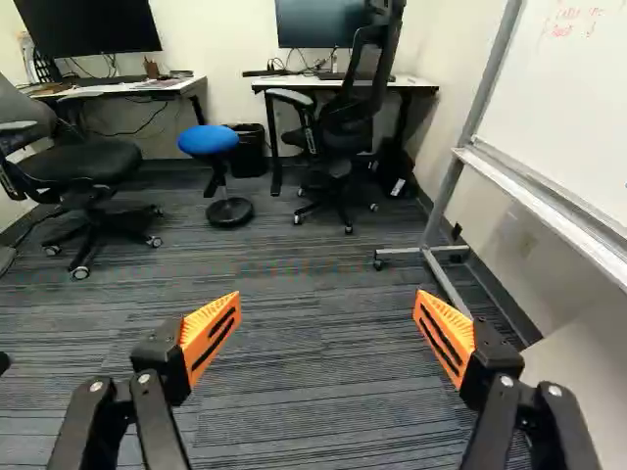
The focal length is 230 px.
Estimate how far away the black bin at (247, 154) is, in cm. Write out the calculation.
Real size ~ 46.0 cm
Edge pixels: (247, 123), (247, 177)
Apparent size = 177 - 123 = 54 px
Distance from the camera = focal length * real size / apparent size = 230 * 46.0 / 54 = 195.9 cm
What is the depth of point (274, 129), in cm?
194.0
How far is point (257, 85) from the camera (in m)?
1.42
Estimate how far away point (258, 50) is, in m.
1.74
